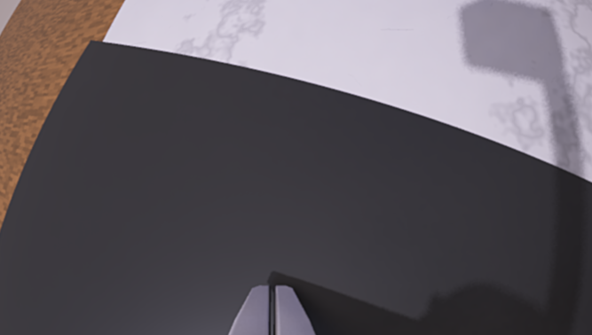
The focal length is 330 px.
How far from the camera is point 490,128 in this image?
0.124 metres

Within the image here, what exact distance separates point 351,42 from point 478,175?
8.7 cm

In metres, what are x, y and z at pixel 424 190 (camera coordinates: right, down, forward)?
(0.051, 0.009, 0.125)

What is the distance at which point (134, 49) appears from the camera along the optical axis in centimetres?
21.1

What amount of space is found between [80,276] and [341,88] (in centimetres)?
18.4

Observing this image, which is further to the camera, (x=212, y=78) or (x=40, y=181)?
(x=40, y=181)

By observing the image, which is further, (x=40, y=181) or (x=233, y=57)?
(x=40, y=181)

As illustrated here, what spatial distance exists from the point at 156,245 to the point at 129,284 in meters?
0.028

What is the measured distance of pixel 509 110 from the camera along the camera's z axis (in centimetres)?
12.3

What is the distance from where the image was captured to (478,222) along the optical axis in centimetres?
11.5

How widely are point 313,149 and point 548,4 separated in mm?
155

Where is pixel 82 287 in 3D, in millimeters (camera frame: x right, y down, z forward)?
(-127, 73, 161)

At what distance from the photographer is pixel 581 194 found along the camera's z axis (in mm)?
103

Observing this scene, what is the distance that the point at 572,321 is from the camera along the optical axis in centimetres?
8.9

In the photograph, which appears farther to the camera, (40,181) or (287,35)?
(40,181)

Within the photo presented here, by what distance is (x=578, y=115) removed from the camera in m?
0.111

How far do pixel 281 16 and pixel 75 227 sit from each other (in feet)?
0.598

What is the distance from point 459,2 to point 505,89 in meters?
0.056

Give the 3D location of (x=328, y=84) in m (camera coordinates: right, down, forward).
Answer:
(0.016, -0.039, 0.153)

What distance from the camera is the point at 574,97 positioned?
0.114 metres

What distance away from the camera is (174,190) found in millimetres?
160
